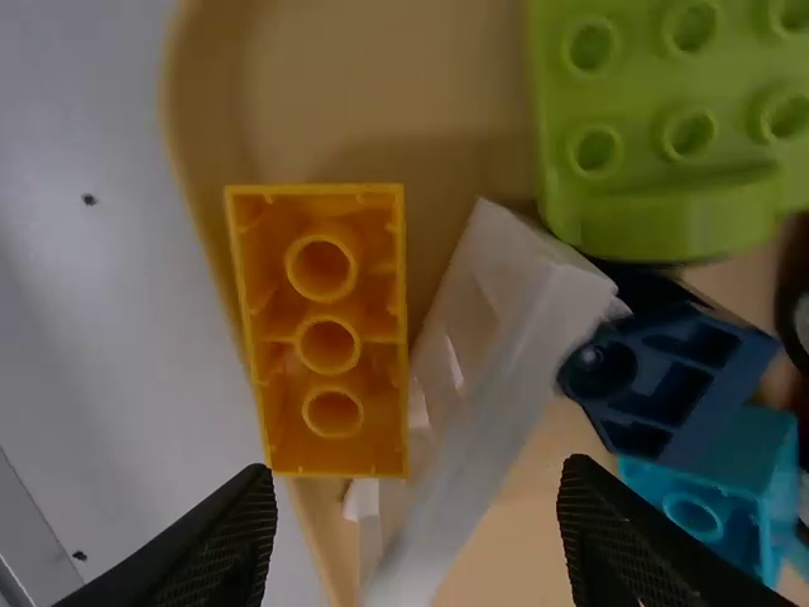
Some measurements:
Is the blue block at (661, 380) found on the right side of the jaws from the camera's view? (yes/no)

Yes

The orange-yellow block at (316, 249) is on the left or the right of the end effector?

Pretty sure it's left.

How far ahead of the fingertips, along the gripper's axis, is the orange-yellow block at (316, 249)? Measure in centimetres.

2.7 centimetres.

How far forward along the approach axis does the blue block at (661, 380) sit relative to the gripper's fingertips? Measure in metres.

Around 0.011 metres to go.

